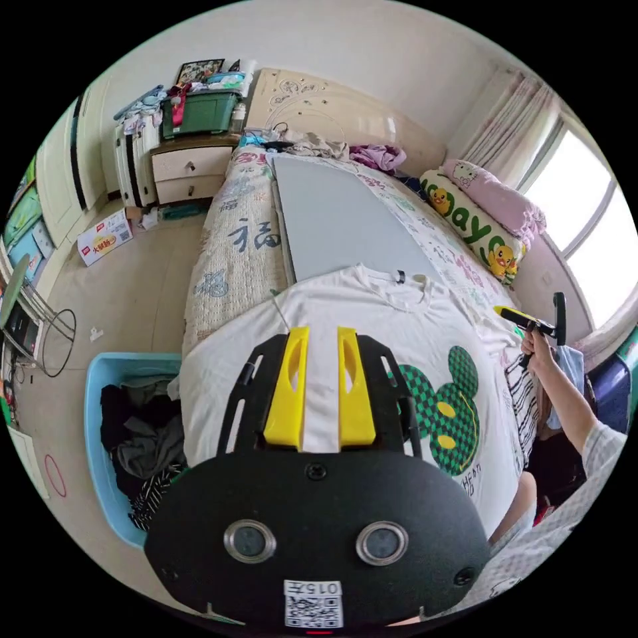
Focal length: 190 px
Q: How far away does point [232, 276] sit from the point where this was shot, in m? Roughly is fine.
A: About 0.29 m from the camera.
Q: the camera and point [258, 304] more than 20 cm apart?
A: yes
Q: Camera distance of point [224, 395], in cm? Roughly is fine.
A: I'd say 20 cm.
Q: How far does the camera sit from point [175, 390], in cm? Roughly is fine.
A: Around 41 cm.
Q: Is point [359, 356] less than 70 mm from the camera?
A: no
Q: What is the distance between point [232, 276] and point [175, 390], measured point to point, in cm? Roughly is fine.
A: About 39 cm apart.
